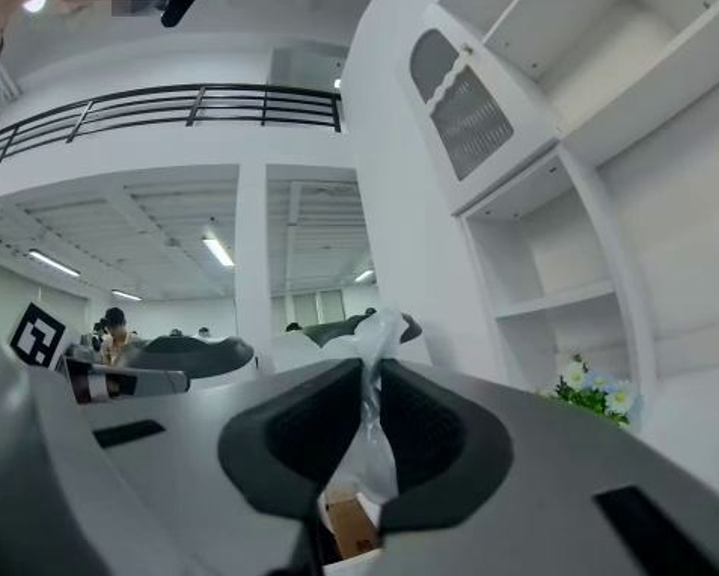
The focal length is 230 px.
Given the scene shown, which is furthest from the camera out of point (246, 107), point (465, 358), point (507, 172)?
point (246, 107)

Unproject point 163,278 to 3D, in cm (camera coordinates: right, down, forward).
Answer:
(-420.7, -5.0, 411.0)

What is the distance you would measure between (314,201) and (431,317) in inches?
86.76

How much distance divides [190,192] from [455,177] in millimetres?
2729

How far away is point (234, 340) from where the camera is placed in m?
0.800

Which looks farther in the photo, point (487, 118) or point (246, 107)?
point (246, 107)

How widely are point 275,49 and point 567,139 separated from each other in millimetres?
4294

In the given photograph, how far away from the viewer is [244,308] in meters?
1.401

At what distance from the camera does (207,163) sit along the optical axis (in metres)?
1.471

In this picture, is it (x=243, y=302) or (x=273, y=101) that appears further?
(x=273, y=101)

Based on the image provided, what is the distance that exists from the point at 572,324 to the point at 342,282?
16.220 ft

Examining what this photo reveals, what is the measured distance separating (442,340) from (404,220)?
0.669 m

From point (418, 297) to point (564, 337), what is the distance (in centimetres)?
75.4

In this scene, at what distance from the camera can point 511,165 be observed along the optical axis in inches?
13.22

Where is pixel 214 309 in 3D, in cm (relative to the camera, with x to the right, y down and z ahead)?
(-360.9, 64.1, 528.5)

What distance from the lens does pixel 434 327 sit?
1.099 meters

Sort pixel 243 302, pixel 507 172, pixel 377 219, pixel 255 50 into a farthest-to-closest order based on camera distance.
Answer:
pixel 255 50 → pixel 377 219 → pixel 243 302 → pixel 507 172

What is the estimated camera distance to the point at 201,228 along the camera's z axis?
2788 mm

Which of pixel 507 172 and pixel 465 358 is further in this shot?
pixel 465 358

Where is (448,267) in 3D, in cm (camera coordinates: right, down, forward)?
(38.6, -8.1, 94.0)

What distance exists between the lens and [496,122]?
0.336m

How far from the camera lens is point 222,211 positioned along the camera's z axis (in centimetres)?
253.7

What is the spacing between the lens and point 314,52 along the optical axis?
7.885 ft
